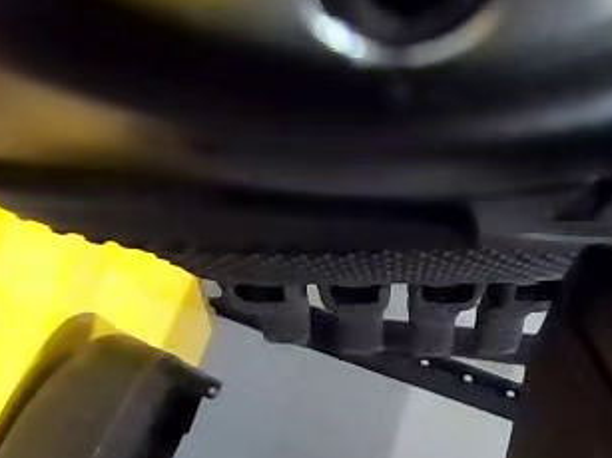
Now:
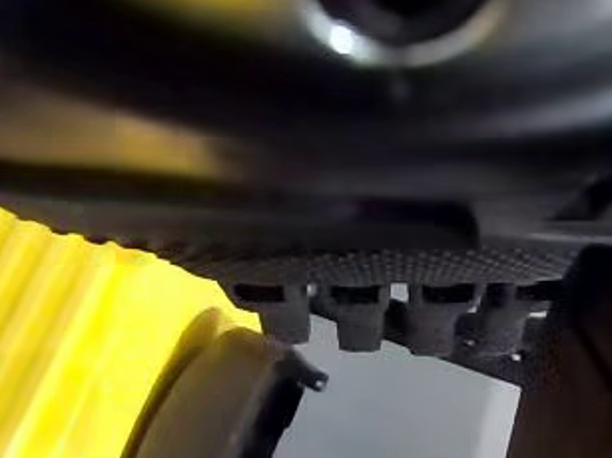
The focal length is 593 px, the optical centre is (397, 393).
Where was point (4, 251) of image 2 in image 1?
out of view
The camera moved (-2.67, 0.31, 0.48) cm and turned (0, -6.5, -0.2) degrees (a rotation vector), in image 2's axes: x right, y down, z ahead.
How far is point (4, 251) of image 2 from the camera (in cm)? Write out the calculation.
Same point in image 1: out of view, so can't triangulate
Estimated depth ≈ 18.0 cm
